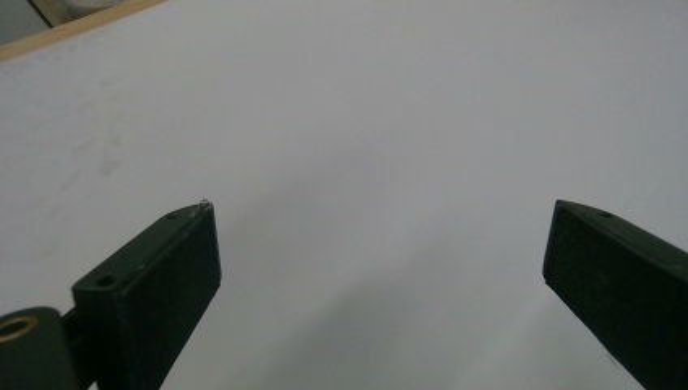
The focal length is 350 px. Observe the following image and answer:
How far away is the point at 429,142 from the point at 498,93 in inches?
2.36

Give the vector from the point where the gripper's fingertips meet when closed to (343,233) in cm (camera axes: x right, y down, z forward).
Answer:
(-1.0, 1.1, 5.3)

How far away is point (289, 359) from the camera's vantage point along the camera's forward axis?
136 millimetres

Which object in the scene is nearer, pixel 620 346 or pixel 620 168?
pixel 620 346

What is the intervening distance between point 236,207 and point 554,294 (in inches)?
5.90

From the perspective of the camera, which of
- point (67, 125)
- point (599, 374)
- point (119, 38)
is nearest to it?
point (599, 374)

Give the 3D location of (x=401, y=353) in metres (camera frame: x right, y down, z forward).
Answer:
(0.022, 0.060, 0.134)

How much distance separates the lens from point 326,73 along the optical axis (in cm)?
24.0

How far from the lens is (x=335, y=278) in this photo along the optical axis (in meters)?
0.15

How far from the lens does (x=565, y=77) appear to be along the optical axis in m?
0.22

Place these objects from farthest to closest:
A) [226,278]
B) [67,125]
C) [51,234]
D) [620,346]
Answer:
[67,125] → [51,234] → [226,278] → [620,346]

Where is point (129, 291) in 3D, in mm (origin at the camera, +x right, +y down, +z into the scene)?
(-36, 16, 59)

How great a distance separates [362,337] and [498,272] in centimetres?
6.4

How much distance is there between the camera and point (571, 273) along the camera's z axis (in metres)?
0.08

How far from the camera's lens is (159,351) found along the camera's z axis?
67 millimetres

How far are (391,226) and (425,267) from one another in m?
0.03

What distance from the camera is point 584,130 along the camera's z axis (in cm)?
19.0

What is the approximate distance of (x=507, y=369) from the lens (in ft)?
0.42

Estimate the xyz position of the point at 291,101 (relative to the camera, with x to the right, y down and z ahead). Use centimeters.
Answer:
(-3.4, -6.0, 22.6)

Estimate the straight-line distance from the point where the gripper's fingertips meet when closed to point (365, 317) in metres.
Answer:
0.05

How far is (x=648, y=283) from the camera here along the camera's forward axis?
0.07m

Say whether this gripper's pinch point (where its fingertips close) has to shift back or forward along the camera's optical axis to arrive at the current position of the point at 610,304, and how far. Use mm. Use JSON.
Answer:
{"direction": "back", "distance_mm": 40}

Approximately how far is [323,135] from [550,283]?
14.3 cm

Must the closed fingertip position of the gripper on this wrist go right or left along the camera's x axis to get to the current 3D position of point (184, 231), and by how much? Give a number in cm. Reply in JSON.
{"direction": "left", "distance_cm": 4.5}

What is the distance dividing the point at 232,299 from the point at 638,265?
0.14 metres

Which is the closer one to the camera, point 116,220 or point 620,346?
point 620,346

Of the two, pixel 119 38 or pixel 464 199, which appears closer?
pixel 464 199
